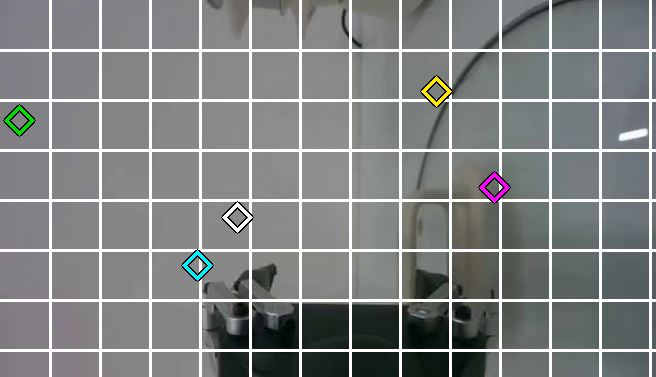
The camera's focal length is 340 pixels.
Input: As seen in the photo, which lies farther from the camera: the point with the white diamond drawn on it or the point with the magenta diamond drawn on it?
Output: the point with the white diamond drawn on it
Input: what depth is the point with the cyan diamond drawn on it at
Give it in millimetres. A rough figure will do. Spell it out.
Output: five hundred fifty-two millimetres
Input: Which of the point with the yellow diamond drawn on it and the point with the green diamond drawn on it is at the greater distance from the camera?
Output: the point with the green diamond drawn on it
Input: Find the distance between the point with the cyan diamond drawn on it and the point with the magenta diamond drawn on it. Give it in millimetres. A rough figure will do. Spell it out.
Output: four hundred seventy-eight millimetres
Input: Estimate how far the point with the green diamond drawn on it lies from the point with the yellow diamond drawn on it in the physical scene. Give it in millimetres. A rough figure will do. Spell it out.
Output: six hundred forty-two millimetres
